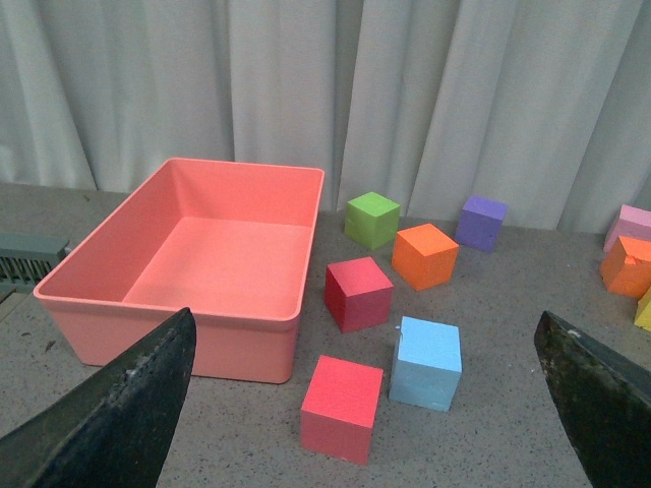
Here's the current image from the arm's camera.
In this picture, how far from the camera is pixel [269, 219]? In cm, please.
67.9
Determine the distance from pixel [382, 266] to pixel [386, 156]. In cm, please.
20.0
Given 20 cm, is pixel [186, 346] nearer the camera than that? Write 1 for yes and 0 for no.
1
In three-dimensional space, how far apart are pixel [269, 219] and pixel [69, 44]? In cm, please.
42.5
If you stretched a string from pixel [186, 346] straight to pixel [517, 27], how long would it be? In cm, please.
65.7
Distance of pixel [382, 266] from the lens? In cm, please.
60.6
